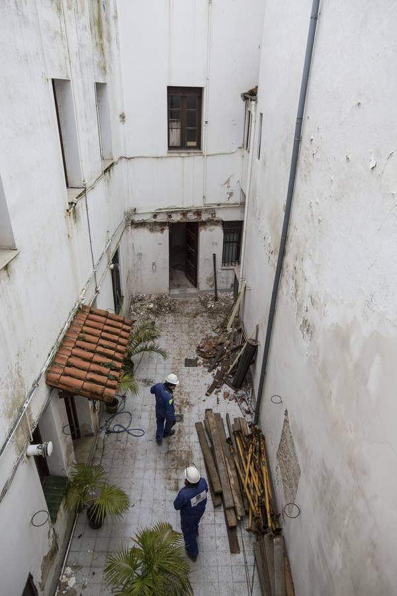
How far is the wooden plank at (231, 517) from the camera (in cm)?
601.6
